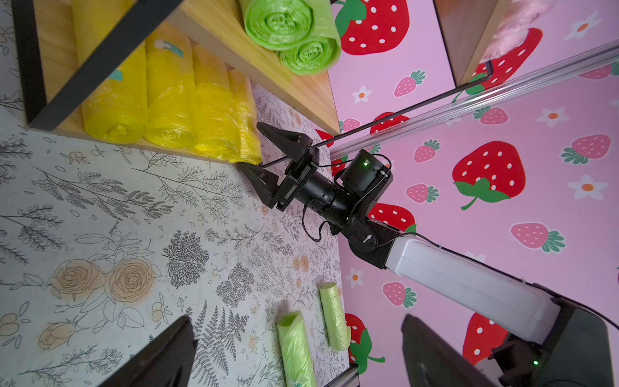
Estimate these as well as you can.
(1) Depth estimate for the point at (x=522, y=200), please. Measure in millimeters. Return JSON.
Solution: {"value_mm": 576}
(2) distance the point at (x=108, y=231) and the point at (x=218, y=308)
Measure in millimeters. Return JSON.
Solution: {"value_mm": 151}
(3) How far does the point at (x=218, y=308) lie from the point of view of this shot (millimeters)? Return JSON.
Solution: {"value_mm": 284}
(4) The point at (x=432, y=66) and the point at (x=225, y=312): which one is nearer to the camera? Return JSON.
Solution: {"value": "point at (x=225, y=312)"}
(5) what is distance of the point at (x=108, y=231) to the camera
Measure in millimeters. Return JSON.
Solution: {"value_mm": 202}
